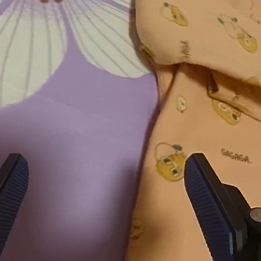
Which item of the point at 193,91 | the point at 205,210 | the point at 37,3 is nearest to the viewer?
the point at 205,210

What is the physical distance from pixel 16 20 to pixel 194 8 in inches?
6.15

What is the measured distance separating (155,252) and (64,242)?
0.165ft

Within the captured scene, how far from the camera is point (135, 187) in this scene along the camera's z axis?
0.17 meters

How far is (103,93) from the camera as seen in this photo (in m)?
0.18

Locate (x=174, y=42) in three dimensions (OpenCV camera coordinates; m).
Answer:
(0.033, -0.064, 0.206)

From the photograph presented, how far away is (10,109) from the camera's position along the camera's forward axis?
15.0cm

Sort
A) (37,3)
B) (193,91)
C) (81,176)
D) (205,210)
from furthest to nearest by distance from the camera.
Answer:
(193,91) → (37,3) → (81,176) → (205,210)

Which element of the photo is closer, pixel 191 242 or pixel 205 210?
pixel 205 210

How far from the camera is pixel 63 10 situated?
18.9 centimetres

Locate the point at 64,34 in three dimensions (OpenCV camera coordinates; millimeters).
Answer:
(-44, -63, 182)

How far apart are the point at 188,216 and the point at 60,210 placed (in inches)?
2.99

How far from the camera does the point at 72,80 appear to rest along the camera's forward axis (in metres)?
0.17

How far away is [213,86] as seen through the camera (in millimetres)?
222

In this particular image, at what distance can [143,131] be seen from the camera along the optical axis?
18.5cm

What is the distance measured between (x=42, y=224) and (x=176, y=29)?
168 millimetres

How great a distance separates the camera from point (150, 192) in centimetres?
16.4

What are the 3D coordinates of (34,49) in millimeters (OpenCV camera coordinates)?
(-60, -49, 169)

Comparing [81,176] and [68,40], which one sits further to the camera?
[68,40]

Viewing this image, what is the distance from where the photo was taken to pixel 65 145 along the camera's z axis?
15.9 centimetres

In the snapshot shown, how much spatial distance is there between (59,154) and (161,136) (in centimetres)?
6.2

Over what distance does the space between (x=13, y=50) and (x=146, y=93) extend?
0.09 meters

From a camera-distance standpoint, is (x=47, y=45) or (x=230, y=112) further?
(x=230, y=112)
